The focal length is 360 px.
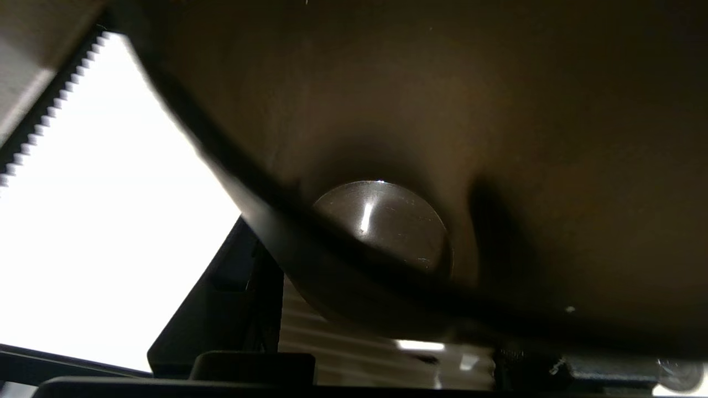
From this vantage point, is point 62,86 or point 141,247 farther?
point 62,86

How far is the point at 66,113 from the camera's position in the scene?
160mm

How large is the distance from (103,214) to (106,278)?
0.088 feet

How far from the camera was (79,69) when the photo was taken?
0.567ft

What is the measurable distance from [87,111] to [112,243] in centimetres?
7.0

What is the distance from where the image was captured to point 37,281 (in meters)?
0.127

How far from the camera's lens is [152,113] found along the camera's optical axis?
16.2 centimetres

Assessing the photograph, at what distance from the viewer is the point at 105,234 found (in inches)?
5.35

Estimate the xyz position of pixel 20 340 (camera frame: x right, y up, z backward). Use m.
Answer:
(-0.111, -0.045, -0.119)

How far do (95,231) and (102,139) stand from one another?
1.74 inches

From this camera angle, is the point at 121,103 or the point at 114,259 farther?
the point at 121,103

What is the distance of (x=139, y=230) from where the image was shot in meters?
0.137

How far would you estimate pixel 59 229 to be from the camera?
0.447ft

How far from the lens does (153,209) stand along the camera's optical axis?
0.462 ft

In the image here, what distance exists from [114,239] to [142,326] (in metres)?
0.036

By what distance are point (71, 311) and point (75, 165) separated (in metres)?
0.062

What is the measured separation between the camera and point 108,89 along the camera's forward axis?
0.168 m

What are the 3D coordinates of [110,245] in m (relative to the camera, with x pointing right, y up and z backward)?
(-0.091, -0.015, -0.134)

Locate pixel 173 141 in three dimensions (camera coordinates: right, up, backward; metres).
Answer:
(-0.078, 0.027, -0.156)

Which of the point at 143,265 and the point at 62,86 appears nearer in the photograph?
the point at 143,265
